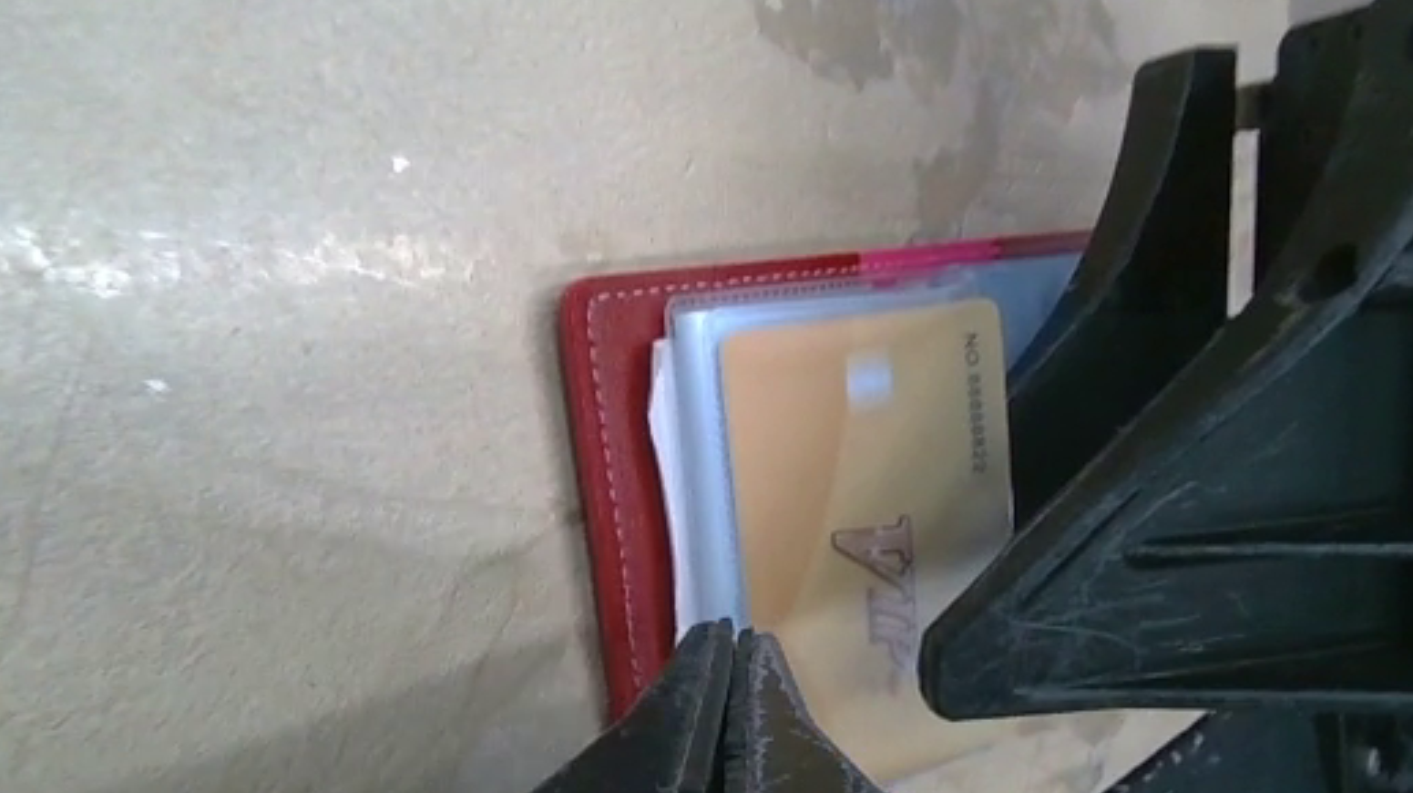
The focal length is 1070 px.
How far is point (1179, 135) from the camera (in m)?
0.19
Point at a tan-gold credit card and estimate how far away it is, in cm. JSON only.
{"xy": [867, 419], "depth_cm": 17.9}
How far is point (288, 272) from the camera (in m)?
0.13
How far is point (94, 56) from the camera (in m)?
0.11
